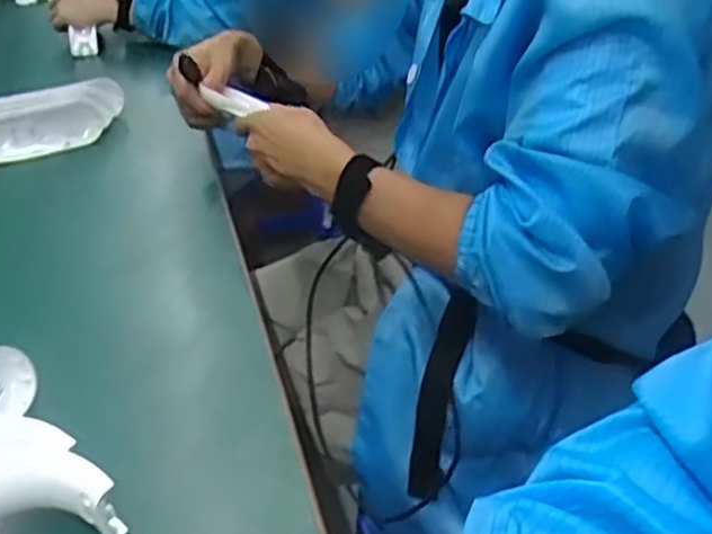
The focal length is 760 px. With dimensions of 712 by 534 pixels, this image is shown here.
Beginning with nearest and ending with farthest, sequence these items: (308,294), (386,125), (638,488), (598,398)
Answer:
(638,488), (598,398), (308,294), (386,125)

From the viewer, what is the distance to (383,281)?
869 millimetres

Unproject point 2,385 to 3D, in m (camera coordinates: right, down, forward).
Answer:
(-0.229, 0.077, 0.486)

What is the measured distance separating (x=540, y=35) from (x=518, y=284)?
18.2 cm

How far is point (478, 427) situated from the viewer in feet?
2.410

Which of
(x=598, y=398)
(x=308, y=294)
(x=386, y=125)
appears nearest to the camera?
(x=598, y=398)

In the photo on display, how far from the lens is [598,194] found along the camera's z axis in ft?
1.769

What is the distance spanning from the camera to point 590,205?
54.3cm

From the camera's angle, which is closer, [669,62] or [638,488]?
[638,488]

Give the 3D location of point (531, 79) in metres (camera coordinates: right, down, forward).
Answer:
(0.132, -0.142, 0.577)

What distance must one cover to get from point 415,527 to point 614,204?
441mm

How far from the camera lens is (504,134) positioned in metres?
0.602

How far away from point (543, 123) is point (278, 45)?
2.526 ft

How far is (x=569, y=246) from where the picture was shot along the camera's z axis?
0.557m

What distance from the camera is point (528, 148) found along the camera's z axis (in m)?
0.564

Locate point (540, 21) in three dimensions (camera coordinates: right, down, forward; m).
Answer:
(0.132, -0.176, 0.547)

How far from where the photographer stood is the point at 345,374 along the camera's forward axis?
0.828 m

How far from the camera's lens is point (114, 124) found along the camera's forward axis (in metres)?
0.971

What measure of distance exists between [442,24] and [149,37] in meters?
0.720

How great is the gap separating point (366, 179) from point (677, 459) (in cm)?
38.1

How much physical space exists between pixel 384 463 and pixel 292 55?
0.664m

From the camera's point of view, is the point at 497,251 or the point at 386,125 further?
the point at 386,125

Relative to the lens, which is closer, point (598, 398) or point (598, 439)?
point (598, 439)
